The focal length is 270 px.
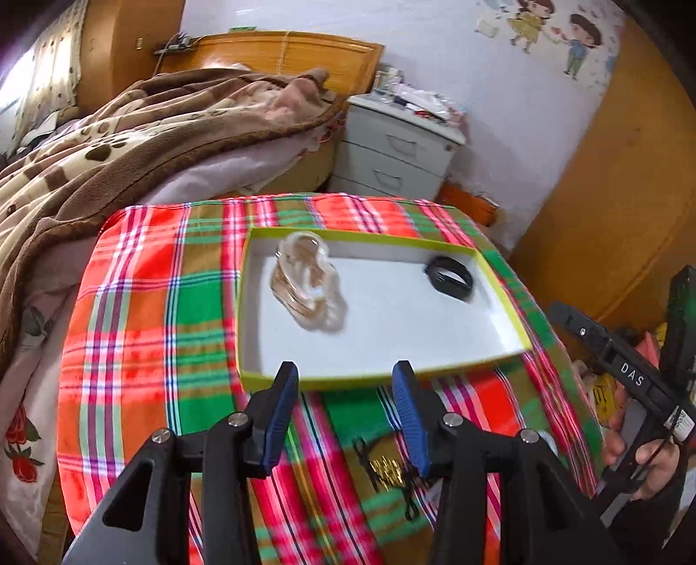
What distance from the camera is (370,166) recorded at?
33.54 inches

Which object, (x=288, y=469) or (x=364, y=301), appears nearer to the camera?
(x=288, y=469)

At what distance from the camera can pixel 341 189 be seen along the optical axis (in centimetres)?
94.6

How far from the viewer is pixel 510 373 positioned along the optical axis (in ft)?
0.802

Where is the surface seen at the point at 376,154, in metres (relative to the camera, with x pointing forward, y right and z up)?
(0.815, 0.111, 0.495)

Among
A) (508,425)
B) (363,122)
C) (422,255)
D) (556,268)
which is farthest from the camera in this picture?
(556,268)

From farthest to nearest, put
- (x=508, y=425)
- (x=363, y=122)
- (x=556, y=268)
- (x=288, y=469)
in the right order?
(x=556, y=268), (x=363, y=122), (x=508, y=425), (x=288, y=469)

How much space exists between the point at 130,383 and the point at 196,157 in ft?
1.395

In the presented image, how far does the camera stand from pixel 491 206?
1.035m

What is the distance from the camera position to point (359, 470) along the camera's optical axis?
0.523ft

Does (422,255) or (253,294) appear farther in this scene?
(422,255)

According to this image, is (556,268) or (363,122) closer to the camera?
(363,122)

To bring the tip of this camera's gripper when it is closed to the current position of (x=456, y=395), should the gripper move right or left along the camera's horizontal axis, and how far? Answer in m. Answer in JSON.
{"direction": "right", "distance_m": 0.102}

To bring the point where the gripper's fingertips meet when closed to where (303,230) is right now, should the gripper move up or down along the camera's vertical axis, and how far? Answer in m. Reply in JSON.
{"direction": "up", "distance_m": 0.102}

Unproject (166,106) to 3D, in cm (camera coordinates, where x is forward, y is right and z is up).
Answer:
(58.8, -61.5, 66.8)

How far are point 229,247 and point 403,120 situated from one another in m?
0.751

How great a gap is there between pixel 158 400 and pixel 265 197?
27.1 centimetres

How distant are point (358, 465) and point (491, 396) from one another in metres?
0.149

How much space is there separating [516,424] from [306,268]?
256 mm

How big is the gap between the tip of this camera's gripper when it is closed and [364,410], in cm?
7.9

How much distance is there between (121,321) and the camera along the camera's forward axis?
175 mm

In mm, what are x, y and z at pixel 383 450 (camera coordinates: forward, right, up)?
(173, 29, -111)

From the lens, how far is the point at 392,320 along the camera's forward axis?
24.9 centimetres

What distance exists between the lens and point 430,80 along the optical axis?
885 millimetres

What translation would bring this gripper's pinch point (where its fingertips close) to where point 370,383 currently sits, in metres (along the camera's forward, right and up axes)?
(0.061, 0.020, -0.028)

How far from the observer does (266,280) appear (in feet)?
0.797
